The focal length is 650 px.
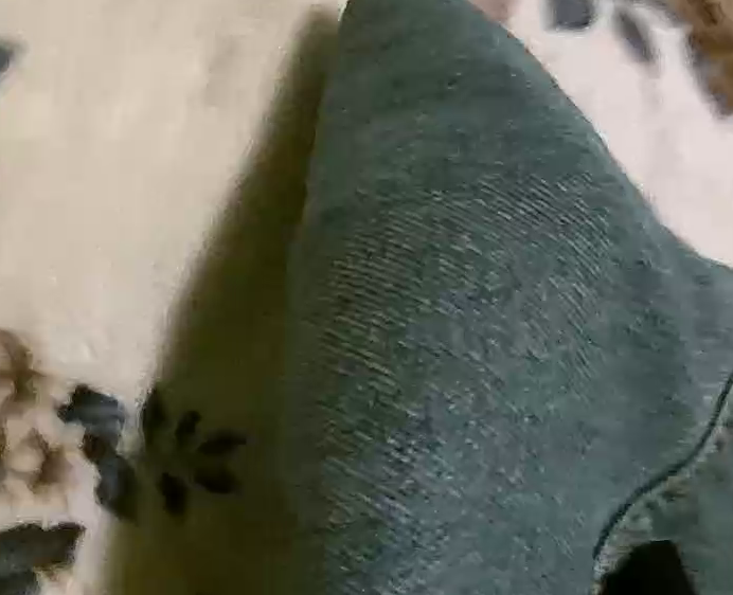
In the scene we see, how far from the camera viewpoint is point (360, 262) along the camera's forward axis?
9.0cm

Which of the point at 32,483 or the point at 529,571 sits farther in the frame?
the point at 32,483

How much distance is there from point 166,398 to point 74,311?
2.6cm

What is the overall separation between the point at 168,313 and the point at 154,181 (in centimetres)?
2.6

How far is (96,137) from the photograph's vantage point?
0.396 feet

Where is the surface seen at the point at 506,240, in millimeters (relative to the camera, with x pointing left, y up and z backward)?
(-20, 8, -91)

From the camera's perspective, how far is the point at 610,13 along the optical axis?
0.628ft

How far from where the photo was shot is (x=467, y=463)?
79mm

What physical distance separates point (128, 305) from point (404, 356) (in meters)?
0.064

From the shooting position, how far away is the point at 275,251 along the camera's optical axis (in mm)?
136

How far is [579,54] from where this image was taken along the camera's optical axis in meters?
0.177

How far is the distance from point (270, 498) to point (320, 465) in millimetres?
57

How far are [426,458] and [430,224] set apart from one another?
0.107 feet

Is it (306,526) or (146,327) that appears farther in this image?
(146,327)

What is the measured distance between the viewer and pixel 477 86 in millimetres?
102

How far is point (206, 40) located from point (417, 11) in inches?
1.89

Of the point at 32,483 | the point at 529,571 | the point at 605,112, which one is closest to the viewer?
the point at 529,571

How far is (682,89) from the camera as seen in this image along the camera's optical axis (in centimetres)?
19.6

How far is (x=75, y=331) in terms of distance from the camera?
116mm

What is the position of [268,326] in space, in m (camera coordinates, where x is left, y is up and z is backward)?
(0.021, -0.006, -0.135)

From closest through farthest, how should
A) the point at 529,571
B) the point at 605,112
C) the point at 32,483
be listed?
the point at 529,571 → the point at 32,483 → the point at 605,112

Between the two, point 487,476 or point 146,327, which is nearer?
point 487,476

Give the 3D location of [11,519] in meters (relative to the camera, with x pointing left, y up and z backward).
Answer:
(0.072, -0.039, -0.108)
